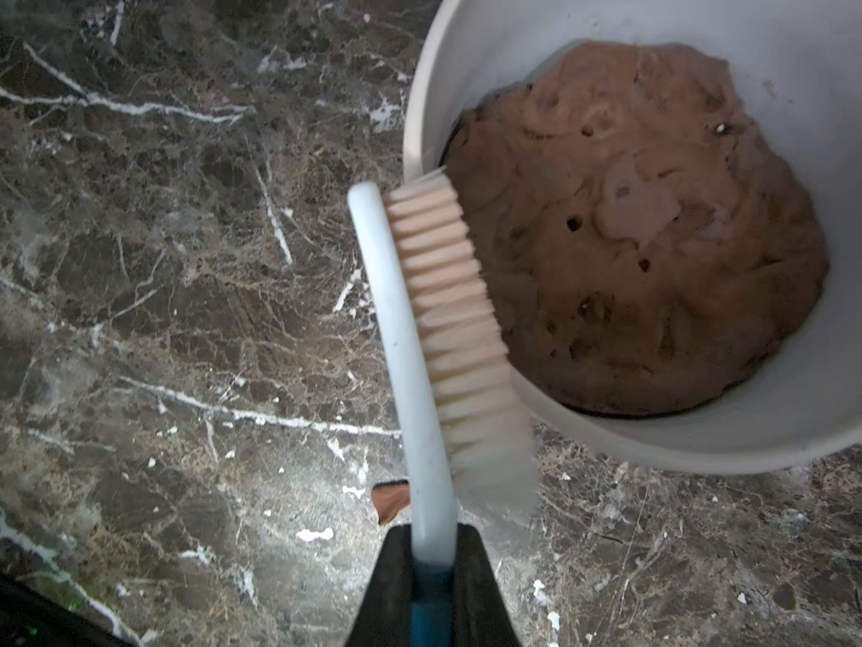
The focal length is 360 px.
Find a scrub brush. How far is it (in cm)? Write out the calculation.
Location: (467, 436)
Edges: (392, 387), (510, 366)
Span in the image = sqrt((510 - 392)**2 + (387 - 366)**2) = 120 px
Actual span ~ 2.9 cm
Distance = focal length * actual span / span in the image = 360 * 2.9 / 120 = 8.7 cm
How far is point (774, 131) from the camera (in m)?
0.186
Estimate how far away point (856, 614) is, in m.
0.262
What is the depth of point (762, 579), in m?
0.268
